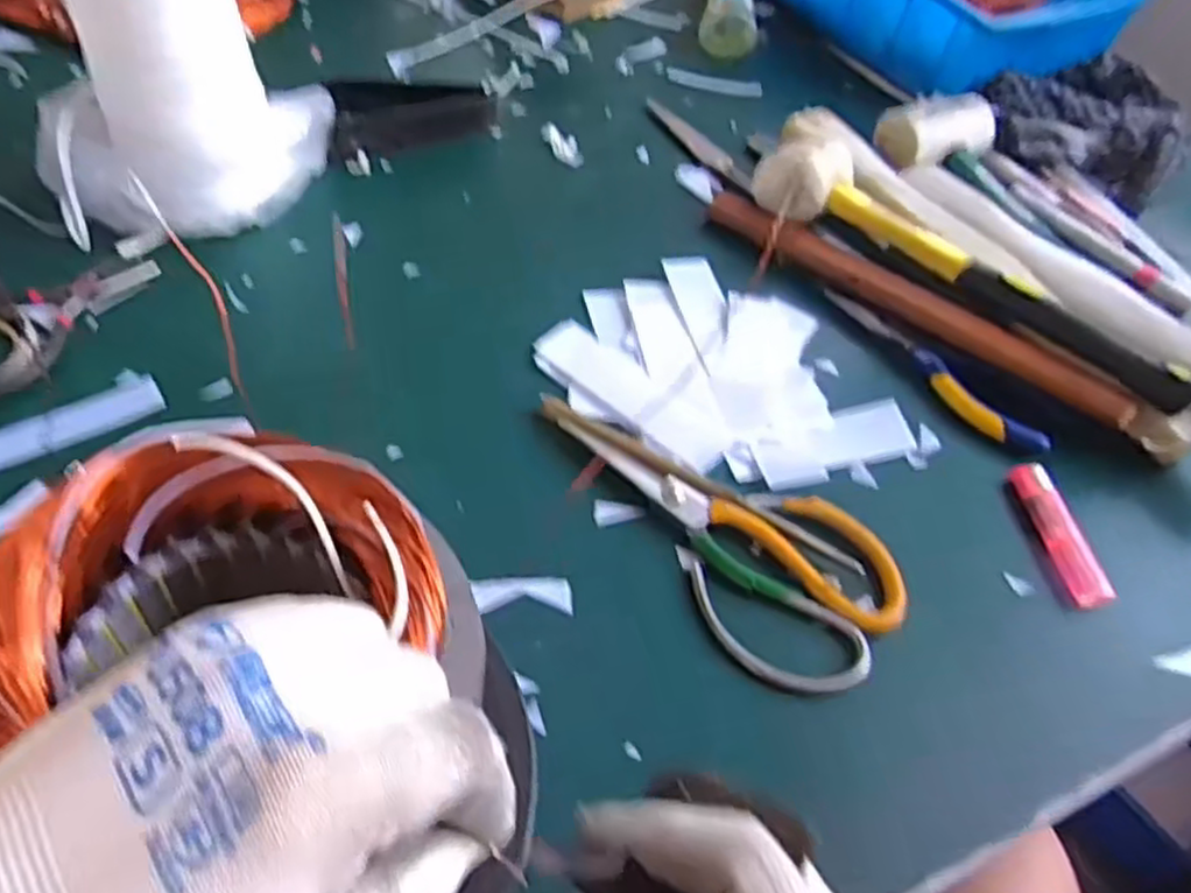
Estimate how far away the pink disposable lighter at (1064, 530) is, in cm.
44.0
